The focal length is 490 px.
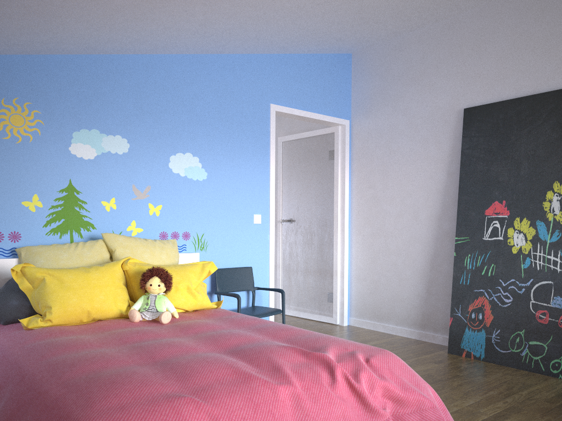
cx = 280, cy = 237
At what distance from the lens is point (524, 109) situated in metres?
3.64

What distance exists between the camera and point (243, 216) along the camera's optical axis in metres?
4.21

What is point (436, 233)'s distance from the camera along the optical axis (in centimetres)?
428

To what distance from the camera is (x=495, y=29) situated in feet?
12.7

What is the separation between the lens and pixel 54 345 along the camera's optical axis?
7.30ft

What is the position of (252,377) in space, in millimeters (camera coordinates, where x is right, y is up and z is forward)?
(-106, -530, 1827)

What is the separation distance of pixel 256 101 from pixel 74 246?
80.6 inches

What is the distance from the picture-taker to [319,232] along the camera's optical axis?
17.2 feet

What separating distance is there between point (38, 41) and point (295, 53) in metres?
2.34

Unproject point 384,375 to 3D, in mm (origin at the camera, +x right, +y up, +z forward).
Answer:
(444, -592, 2083)

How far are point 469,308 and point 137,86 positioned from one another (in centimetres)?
306

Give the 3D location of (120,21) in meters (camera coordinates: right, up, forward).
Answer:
(-0.93, 1.24, 2.80)

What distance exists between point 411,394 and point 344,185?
3180 millimetres

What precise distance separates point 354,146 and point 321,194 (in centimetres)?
61

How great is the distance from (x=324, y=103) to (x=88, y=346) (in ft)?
11.2

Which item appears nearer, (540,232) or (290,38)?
(540,232)

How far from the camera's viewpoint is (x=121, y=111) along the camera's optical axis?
3.52m

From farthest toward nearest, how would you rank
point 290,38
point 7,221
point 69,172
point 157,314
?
point 290,38
point 69,172
point 7,221
point 157,314

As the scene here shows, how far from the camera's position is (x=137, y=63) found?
3585 mm

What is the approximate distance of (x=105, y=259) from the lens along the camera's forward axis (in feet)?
10.3

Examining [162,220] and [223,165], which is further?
[223,165]

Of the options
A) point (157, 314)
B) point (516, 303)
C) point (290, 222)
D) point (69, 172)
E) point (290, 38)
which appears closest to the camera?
point (157, 314)

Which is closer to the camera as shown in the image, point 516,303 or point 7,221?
point 7,221
